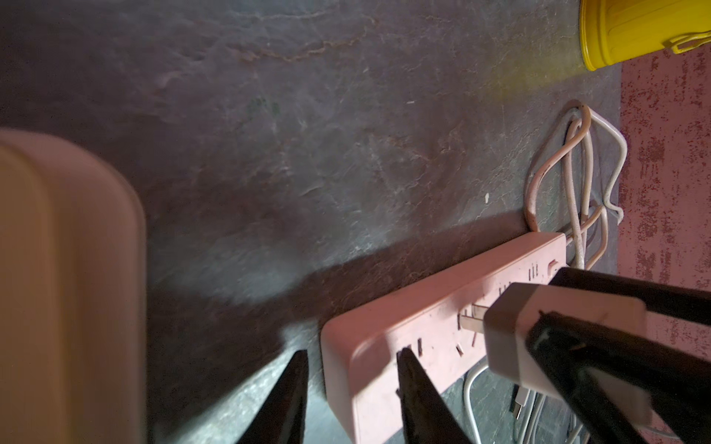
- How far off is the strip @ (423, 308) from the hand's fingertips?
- Straight-line range from the fingertips to the strip @ (423, 308): 38 mm.
